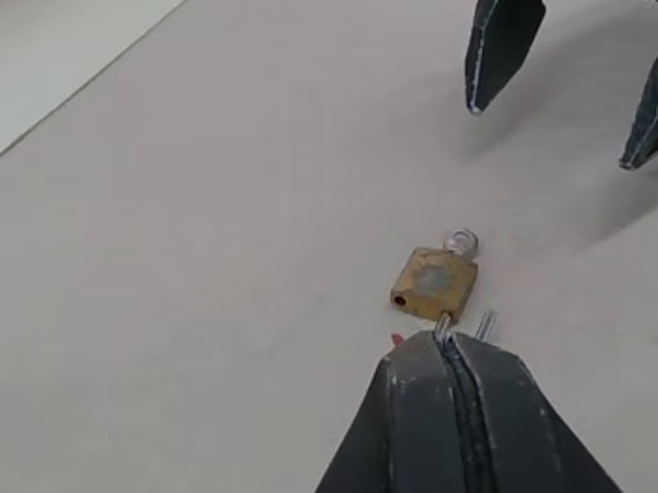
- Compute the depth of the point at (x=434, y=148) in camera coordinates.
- Estimated at 0.292 meters.
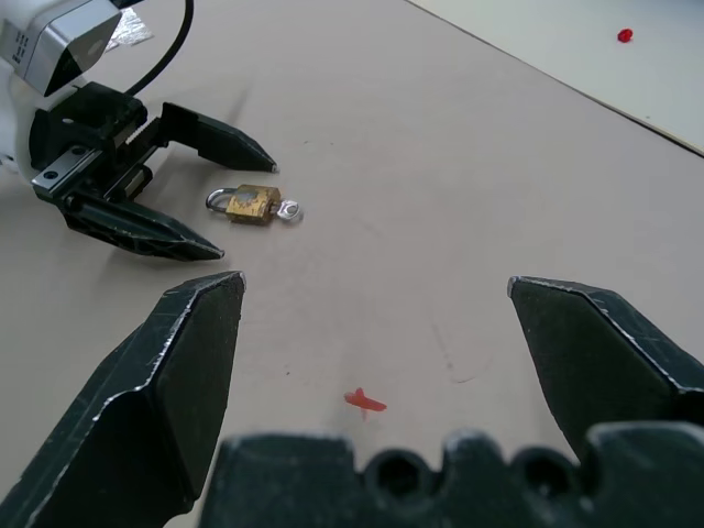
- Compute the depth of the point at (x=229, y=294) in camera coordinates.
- Estimated at 0.094 meters.
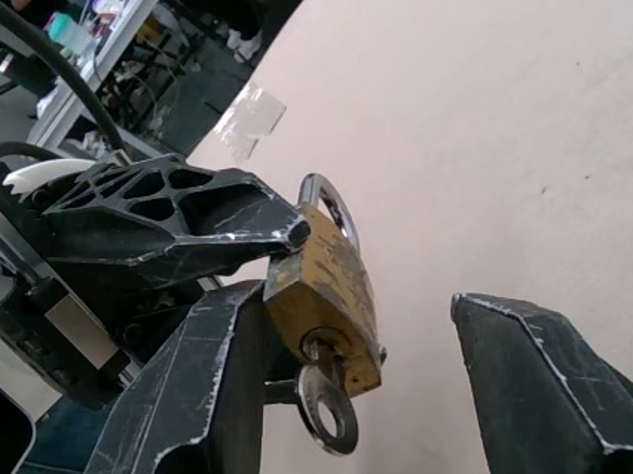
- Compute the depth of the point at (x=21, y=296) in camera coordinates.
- Estimated at 0.135 meters.
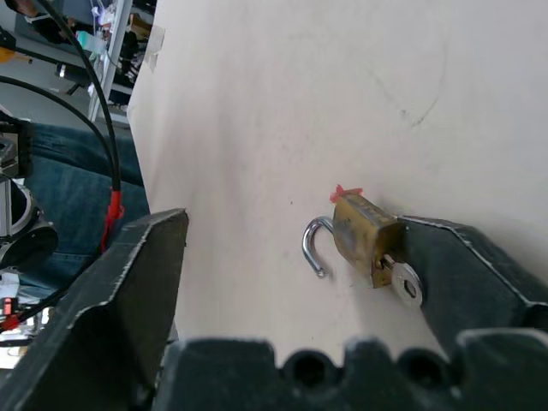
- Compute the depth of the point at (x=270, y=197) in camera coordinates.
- Estimated at 0.164 meters.
